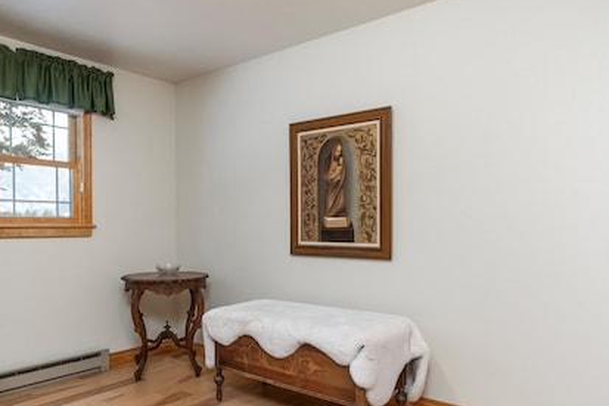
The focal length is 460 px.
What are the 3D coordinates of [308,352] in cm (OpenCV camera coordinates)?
(2, 85, 259)

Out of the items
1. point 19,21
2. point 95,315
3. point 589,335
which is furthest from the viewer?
point 95,315

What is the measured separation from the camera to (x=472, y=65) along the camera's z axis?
2795mm

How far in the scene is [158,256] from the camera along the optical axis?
4.21 meters

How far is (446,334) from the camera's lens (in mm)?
2816

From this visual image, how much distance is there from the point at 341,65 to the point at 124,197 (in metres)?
2.14

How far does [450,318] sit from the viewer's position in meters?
2.80

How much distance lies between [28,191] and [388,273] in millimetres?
2717

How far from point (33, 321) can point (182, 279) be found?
114 cm

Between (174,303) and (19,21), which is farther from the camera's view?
(174,303)

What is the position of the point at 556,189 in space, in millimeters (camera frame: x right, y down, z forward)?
(1310, -63, 2518)

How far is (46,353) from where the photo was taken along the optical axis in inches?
130

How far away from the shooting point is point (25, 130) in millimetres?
3368

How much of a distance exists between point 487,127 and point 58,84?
303 centimetres

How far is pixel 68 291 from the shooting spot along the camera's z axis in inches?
137

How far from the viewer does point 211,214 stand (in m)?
4.11

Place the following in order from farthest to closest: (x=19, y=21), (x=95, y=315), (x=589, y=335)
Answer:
1. (x=95, y=315)
2. (x=19, y=21)
3. (x=589, y=335)

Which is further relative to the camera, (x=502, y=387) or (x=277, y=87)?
(x=277, y=87)

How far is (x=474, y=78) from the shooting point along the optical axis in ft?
9.16

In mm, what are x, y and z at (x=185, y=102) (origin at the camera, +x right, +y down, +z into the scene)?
(-1148, -950, 4362)

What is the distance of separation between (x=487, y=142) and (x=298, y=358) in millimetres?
1643

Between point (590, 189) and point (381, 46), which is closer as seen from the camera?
point (590, 189)

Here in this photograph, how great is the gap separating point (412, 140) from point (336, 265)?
991mm
